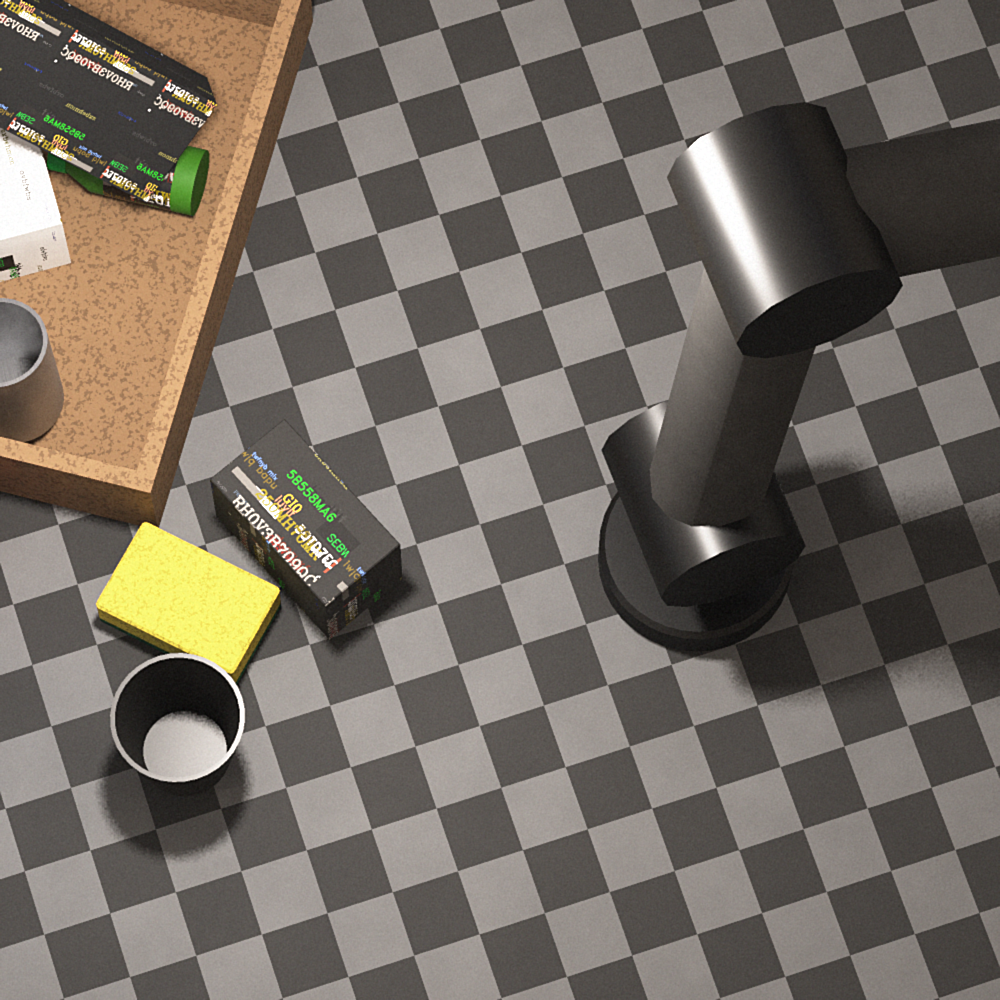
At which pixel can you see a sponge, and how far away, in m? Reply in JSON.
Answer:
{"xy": [188, 601], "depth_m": 3.033}

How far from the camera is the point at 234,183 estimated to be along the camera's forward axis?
3.092 metres

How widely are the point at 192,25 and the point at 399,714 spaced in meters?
0.537

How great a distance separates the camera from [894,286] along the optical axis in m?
2.553

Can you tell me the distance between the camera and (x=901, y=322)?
3.138 m

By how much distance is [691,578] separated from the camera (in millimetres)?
2921

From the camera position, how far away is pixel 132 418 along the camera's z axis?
3109 mm

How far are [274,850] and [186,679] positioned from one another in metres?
0.129

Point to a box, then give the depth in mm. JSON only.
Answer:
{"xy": [307, 528], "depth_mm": 3007}

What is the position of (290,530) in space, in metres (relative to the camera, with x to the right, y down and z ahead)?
(-0.140, 0.020, 3.007)

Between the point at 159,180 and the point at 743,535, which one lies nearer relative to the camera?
the point at 743,535

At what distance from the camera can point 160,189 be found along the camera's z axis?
3.125 metres

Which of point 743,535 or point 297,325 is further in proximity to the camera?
point 297,325

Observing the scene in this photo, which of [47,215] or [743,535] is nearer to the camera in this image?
[743,535]

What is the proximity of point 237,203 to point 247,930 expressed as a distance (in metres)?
0.500

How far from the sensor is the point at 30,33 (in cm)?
300.0

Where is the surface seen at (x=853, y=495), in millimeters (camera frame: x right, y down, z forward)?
(244, -3, 3094)

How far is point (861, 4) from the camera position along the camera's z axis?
10.570 feet

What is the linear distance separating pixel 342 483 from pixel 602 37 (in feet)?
1.362
